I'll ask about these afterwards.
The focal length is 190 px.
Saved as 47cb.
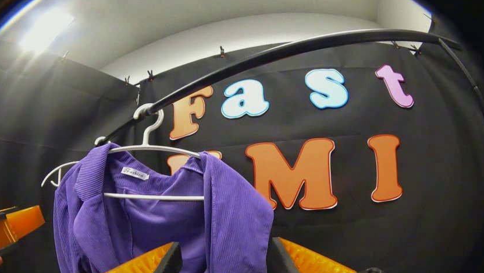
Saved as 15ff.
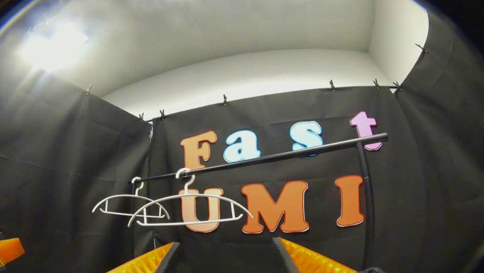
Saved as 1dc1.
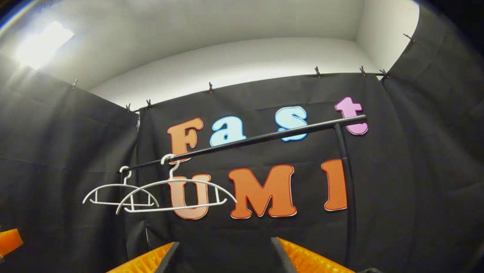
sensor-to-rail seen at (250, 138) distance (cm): 45.5
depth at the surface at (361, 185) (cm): 87.1
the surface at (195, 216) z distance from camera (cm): 106.3
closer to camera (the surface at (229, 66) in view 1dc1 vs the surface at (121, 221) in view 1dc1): surface at (121, 221) in view 1dc1
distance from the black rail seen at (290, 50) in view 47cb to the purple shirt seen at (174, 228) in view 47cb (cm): 36.8
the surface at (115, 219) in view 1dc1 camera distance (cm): 98.0
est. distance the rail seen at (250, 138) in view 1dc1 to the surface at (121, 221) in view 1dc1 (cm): 124.8
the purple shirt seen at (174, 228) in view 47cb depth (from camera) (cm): 29.5
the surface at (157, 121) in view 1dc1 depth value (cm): 151.3
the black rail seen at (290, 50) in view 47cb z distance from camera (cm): 17.7
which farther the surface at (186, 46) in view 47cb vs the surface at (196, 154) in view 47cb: surface at (186, 46) in view 47cb
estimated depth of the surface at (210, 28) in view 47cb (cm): 216.1
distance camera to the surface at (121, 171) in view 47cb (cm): 30.5
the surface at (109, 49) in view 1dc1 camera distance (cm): 189.1
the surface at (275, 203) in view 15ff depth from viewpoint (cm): 97.0
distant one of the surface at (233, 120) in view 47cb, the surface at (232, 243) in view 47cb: surface at (233, 120) in view 47cb
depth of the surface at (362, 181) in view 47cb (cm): 62.8
